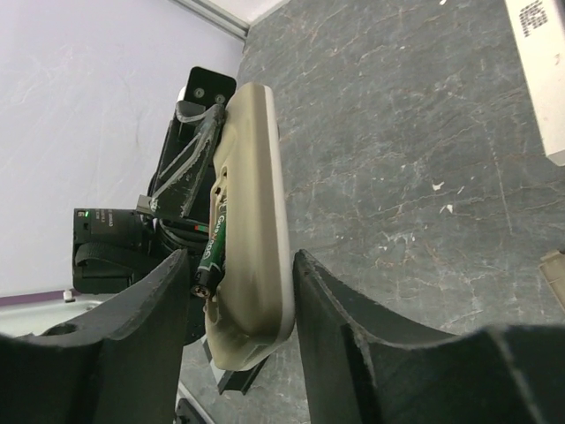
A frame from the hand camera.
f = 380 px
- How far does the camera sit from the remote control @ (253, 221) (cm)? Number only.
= 13.7
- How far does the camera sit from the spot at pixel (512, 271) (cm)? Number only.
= 29.5
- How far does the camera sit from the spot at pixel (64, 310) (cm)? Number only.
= 31.7
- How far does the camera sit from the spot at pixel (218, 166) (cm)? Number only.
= 18.6
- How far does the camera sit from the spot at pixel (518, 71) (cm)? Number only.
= 33.0
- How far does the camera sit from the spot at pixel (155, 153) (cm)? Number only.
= 77.2
